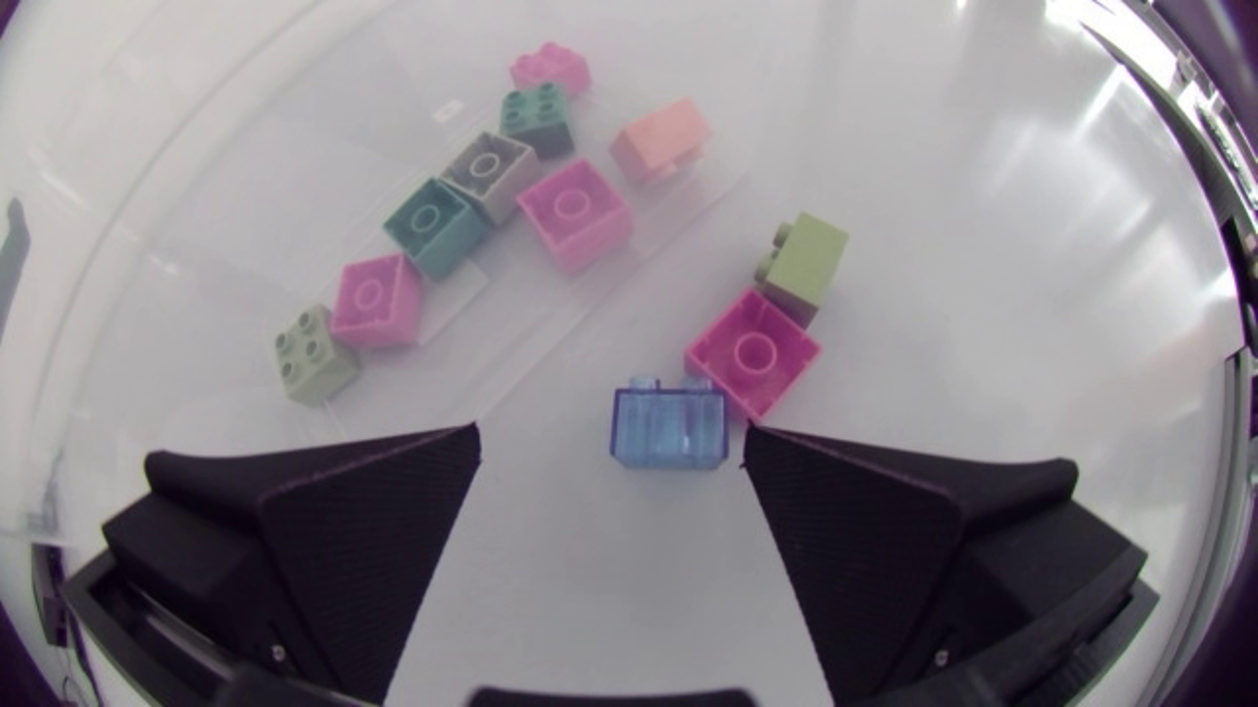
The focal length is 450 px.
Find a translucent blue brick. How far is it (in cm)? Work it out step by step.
Position in the image: (669, 427)
Edge pixels: (612, 425), (728, 425)
Size in pixels = 728 - 612 = 116 px
Real size ≈ 3.1 cm
Depth = focal length * real size / size in pixels = 450 * 3.1 / 116 = 12.0 cm
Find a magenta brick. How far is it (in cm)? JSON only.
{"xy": [751, 354], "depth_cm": 13.3}
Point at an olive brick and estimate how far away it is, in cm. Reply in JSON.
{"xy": [804, 258], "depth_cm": 12.9}
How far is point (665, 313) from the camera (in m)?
0.161
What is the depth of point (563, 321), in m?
0.166
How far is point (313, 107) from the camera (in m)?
0.283
